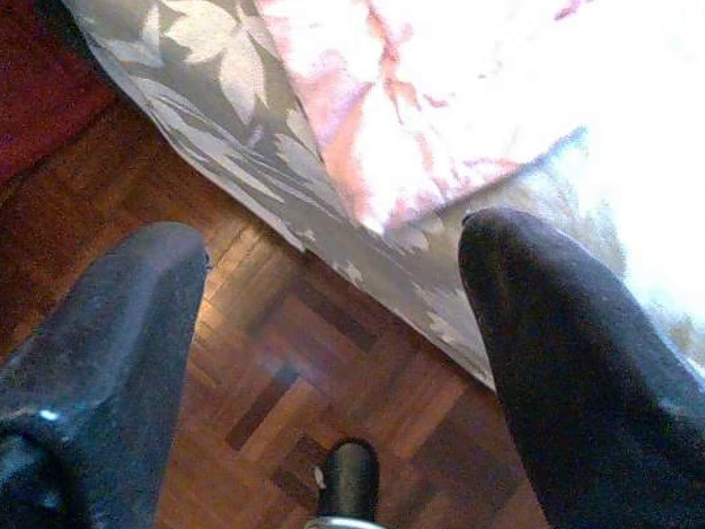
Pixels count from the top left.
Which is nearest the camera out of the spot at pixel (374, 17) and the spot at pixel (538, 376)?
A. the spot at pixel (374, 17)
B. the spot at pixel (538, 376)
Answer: B
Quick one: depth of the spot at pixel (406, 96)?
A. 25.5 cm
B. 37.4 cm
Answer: A
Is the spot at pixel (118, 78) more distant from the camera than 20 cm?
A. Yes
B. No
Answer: A
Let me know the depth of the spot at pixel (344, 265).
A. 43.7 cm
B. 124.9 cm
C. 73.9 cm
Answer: A
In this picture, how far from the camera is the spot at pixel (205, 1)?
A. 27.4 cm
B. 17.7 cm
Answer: A
